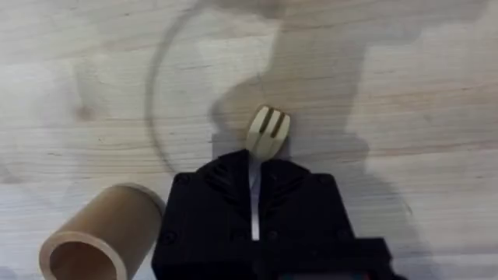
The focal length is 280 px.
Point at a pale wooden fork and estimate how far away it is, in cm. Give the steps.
Location: (268, 131)
Opposite edges: (249, 125), (283, 142)
Span in pixels = √((283 - 249)² + (142 - 125)²) = 38 px
Physical span ≈ 2.8 cm
Depth = focal length · physical span / span in pixels = 280 · 2.8 / 38 = 20.6 cm
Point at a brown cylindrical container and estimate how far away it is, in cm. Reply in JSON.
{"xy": [101, 233], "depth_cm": 17.5}
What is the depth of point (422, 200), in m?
0.209
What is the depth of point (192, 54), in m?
0.187
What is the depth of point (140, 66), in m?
0.192
